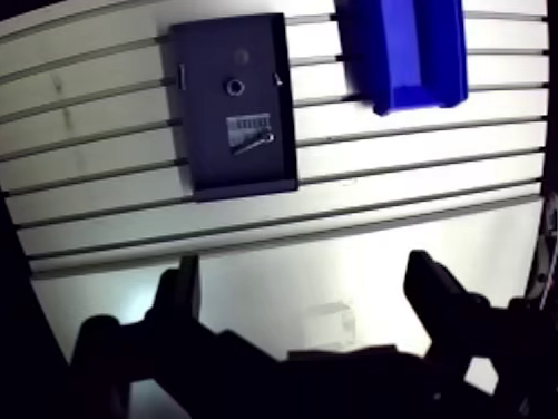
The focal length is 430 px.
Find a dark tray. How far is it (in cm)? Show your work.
Pixel: (205, 161)
Edges: (177, 112), (292, 101)
Size in pixels = √((292 - 177)² + (112 - 101)²) = 116 px
Actual size ≈ 13.1 cm
Depth = focal length · actual size / size in pixels = 430 · 13.1 / 116 = 48.6 cm
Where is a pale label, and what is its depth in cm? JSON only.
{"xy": [244, 124], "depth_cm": 49.6}
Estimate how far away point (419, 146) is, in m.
0.518
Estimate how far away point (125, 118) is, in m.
0.494
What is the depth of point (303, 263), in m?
0.571
